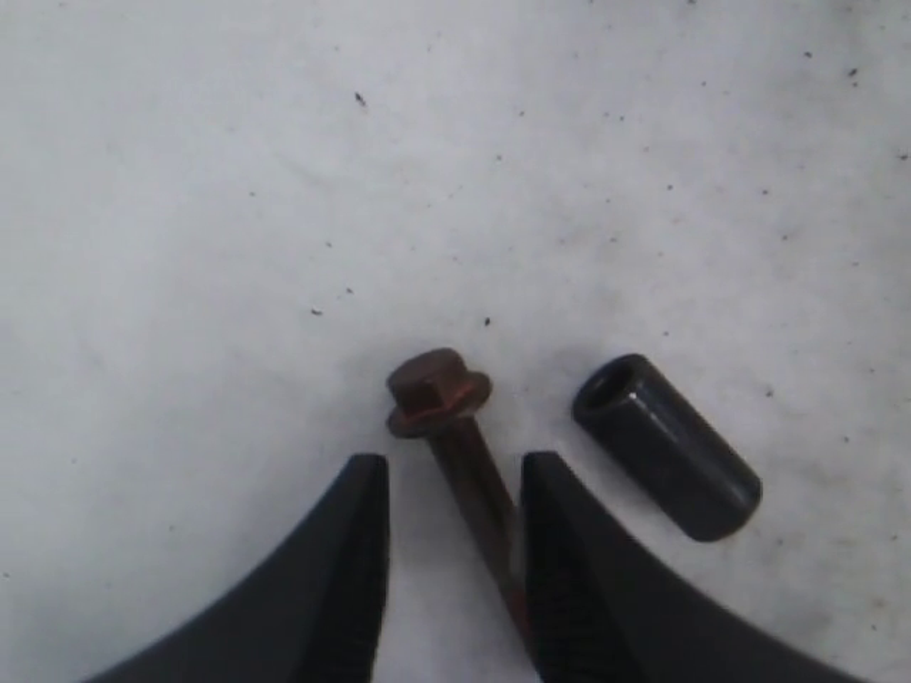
### Can you estimate how wide the short black metal sleeve actually is?
0.017 m

### What's the z-distance of the rusty brown flanged bolt from the camera?
(A) 0.071 m
(B) 0.206 m
(C) 0.041 m
(D) 0.121 m
(D) 0.121 m

### Please tell me the depth of the short black metal sleeve as seen from the camera.
(A) 0.250 m
(B) 0.061 m
(C) 0.030 m
(D) 0.123 m
(D) 0.123 m

